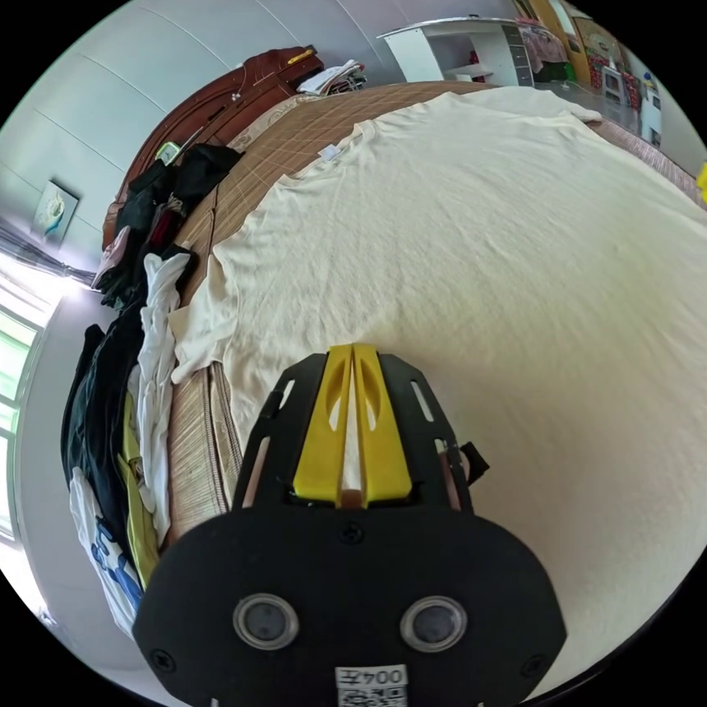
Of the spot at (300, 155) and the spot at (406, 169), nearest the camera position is the spot at (406, 169).
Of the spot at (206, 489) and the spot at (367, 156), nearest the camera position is the spot at (206, 489).
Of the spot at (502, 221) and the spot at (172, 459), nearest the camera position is the spot at (502, 221).
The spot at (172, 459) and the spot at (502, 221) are 540mm apart.
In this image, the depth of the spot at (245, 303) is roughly 290mm.
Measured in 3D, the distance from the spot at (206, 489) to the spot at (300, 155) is 712mm.
